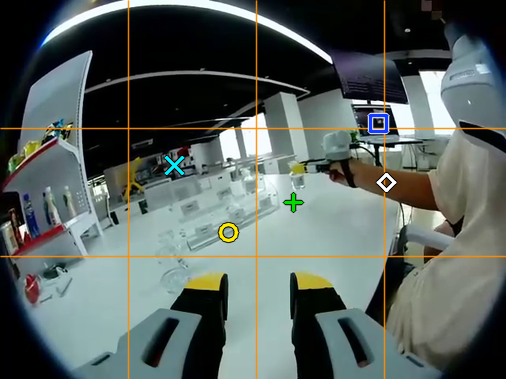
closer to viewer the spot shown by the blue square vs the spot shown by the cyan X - The spot shown by the blue square.
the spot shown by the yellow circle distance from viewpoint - 0.456 m.
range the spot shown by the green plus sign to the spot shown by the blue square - 0.834 m.
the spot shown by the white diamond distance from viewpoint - 0.311 m.
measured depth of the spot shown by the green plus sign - 0.603 m.
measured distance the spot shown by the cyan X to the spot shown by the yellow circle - 5.393 m.
